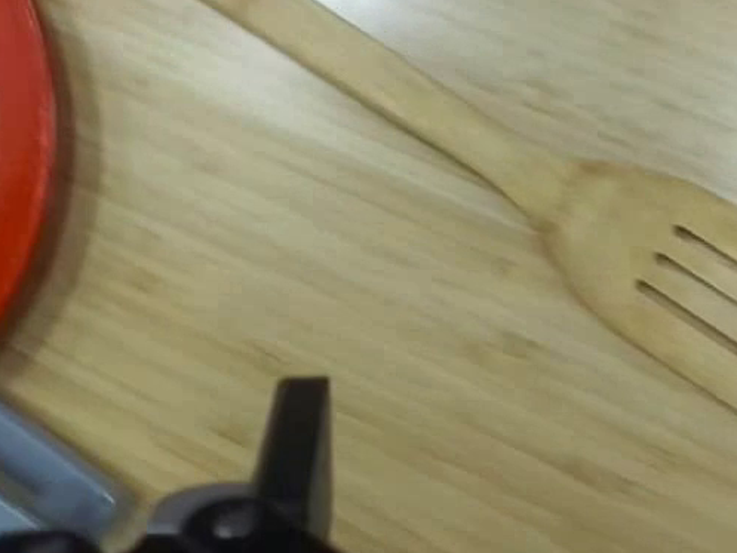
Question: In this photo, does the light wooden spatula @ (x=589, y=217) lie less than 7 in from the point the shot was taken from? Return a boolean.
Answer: false

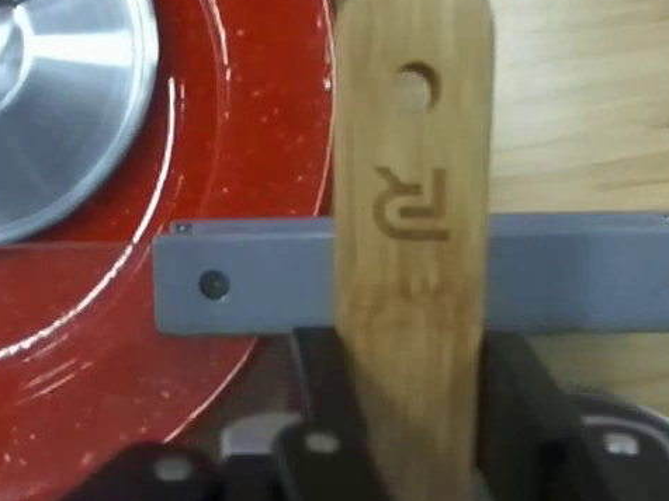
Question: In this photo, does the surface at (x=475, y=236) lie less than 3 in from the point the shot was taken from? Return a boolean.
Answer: false

